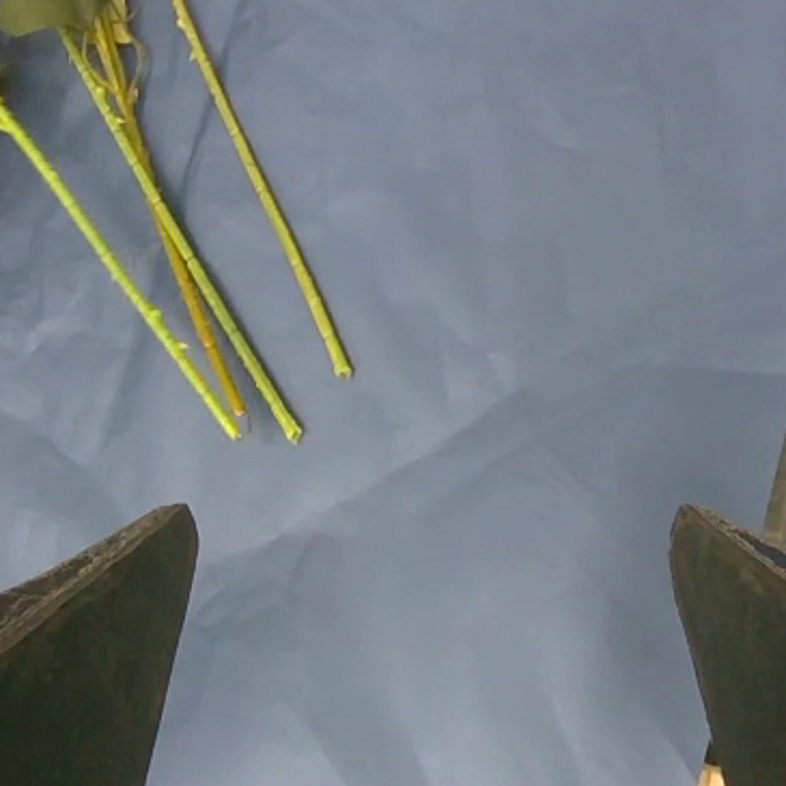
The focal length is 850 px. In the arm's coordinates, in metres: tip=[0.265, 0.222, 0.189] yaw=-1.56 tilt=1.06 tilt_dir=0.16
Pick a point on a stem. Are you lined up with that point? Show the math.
Stem: pixel (209, 67)
Going straight down, the gripper lands at: (552, 542)
Gap right in the picture ≈ -0.146 m
Gap up in the picture ≈ 0.210 m
Picture right, in the arm's axes = (cos(yaw), sin(yaw)) = (cos(-1.56), sin(-1.56)) = (0.011, -1.000)
Picture up, in the arm's axes = (-sin(yaw), cos(yaw)) = (1.000, 0.011)
Move = gap right × picture right + gap up × picture up = -0.146 × (0.011, -1.000) + 0.210 × (1.000, 0.011) = (0.208, 0.148) m
Goal = tip + move = (0.265, 0.222) + (0.208, 0.148) = (0.473, 0.370) m
Length of the move = √(0.208² + 0.148²) = 0.255 m
Lined up (within 0.02 m)? 0.255 ≥ 0.02, so no
